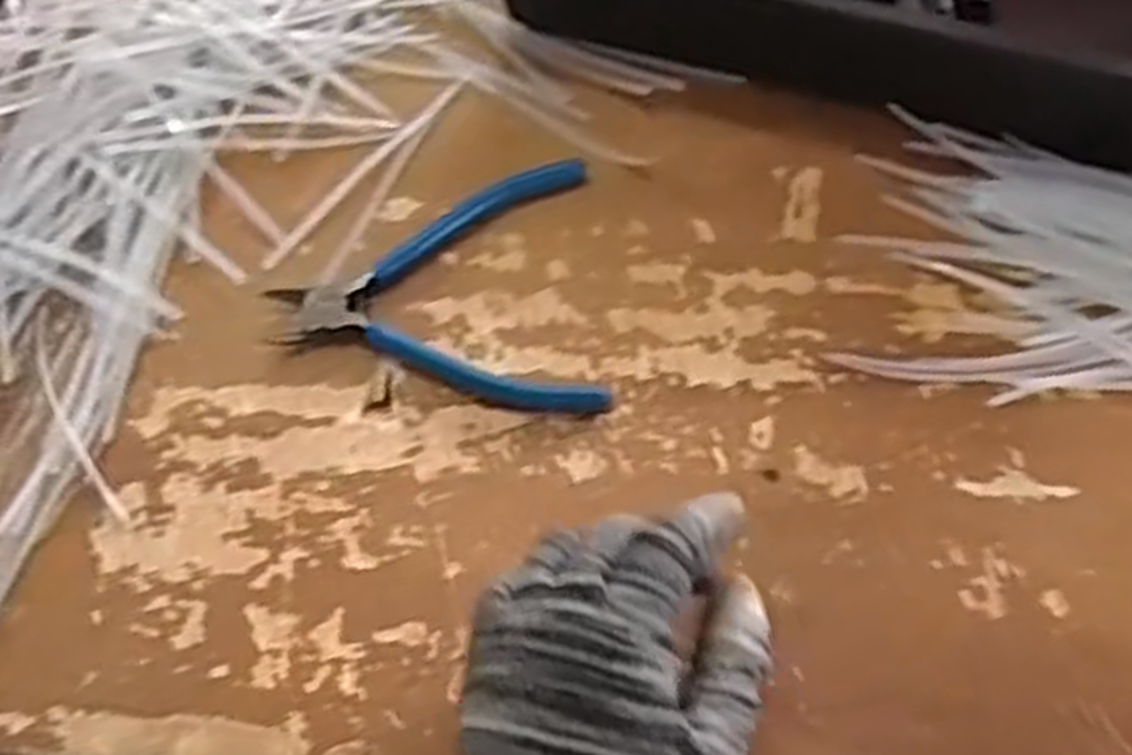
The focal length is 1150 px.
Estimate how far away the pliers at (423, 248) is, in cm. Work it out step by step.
Opposite edges: (267, 294), (612, 405)
Actual size parallel to the image plane ≈ 15.3 cm
Size in the image = √((612 − 267)² + (405 − 294)²) = 362 px
Depth = focal length × actual size / size in the image = 1150 × 15.3 / 362 = 48.6 cm
